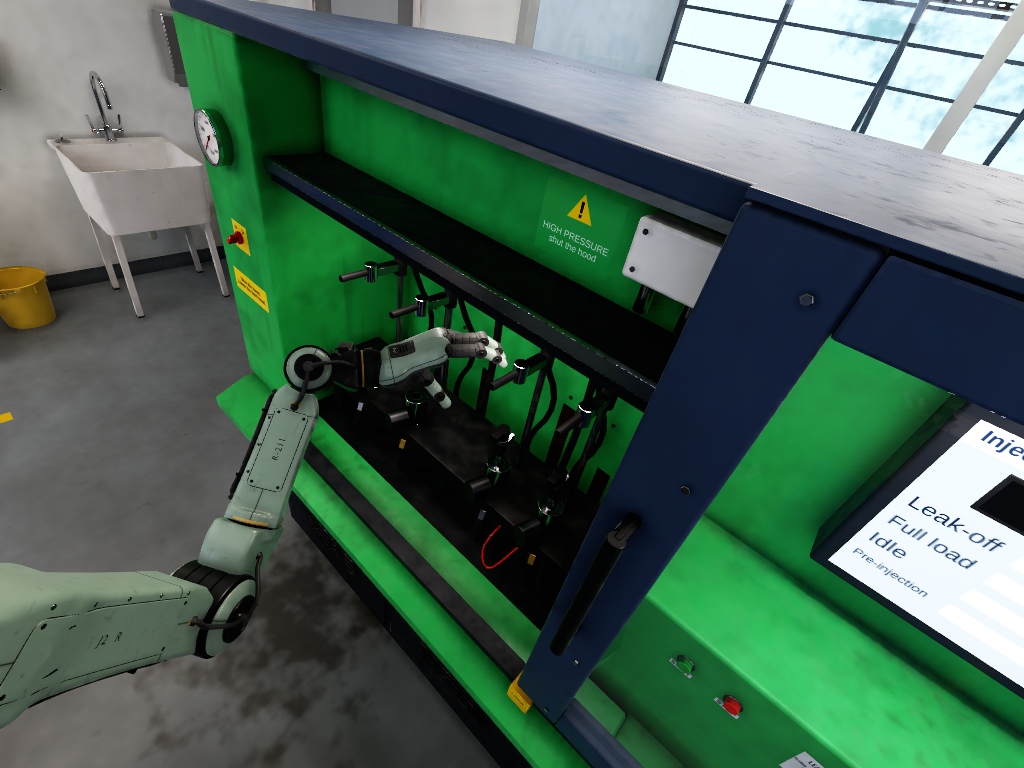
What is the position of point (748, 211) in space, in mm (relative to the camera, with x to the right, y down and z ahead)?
(167, -122, 328)

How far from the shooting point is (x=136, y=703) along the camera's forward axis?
4.679 ft

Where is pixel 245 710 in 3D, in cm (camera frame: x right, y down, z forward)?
(-83.7, 102.6, 145.8)

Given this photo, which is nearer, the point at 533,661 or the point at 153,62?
the point at 533,661

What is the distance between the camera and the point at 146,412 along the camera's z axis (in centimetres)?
229.9

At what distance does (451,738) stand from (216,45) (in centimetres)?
191.1

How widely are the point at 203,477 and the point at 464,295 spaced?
1.960 m

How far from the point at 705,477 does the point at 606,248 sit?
0.373 m

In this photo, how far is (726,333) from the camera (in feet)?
1.217

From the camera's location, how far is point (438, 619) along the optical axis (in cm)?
100.5

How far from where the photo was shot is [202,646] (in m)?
0.558

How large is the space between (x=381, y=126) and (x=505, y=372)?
2.200 ft

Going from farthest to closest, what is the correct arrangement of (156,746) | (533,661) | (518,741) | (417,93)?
(156,746)
(518,741)
(533,661)
(417,93)

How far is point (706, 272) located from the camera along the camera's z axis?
0.544m

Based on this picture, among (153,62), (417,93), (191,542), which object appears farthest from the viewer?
(153,62)

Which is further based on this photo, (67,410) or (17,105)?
(17,105)

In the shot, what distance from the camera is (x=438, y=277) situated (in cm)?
74.3

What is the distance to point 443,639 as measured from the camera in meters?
0.982

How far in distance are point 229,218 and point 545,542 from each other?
1.068 meters

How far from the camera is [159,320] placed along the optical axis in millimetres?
2867

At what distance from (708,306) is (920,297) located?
128 millimetres

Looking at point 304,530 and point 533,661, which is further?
point 304,530

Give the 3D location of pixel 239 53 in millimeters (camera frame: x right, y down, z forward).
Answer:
(-489, -593, 833)
